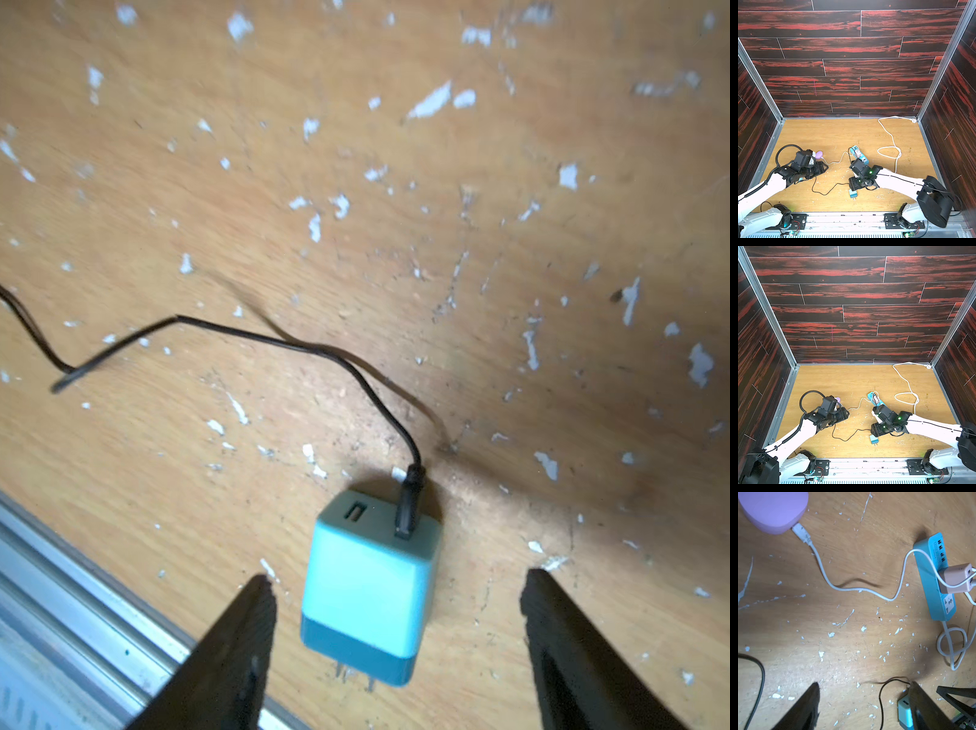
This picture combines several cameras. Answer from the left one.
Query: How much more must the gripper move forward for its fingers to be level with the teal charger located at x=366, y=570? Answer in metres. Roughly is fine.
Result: 0.02 metres
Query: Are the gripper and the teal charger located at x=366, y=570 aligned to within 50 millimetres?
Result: yes
